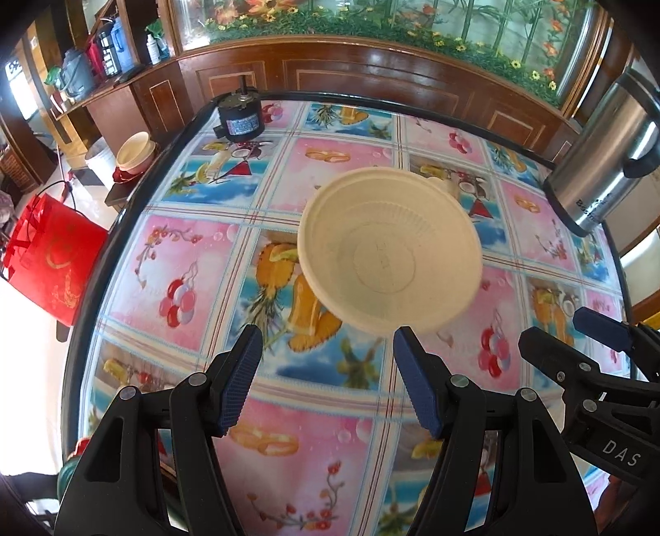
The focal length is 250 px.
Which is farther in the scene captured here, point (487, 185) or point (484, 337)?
point (487, 185)

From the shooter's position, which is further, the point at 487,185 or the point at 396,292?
the point at 487,185

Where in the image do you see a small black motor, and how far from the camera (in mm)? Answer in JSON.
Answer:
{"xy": [240, 115], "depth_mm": 253}

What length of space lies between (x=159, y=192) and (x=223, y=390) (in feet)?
0.914

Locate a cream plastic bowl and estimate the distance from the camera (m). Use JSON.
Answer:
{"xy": [390, 251], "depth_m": 0.219}

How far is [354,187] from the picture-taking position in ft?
0.662

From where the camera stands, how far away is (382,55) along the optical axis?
2.180 ft

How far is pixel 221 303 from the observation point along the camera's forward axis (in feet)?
0.640

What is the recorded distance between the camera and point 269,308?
7.70 inches

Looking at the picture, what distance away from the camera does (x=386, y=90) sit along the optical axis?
802mm

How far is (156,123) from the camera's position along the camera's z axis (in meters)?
0.856

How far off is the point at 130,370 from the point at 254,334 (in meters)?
0.167

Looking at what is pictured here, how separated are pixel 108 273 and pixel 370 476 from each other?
314 mm

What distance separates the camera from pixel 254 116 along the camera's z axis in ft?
0.868

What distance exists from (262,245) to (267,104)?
0.839 feet

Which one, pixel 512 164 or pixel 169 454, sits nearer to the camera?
pixel 169 454

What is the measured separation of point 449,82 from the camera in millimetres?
699

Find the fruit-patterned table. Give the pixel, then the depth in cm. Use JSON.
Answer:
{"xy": [185, 264], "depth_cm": 21.0}

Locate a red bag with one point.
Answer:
[54, 256]

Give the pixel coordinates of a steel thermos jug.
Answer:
(606, 161)

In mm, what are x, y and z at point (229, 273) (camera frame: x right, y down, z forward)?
(-84, 3, 207)

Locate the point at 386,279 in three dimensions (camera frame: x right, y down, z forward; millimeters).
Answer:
(49, 8, 208)
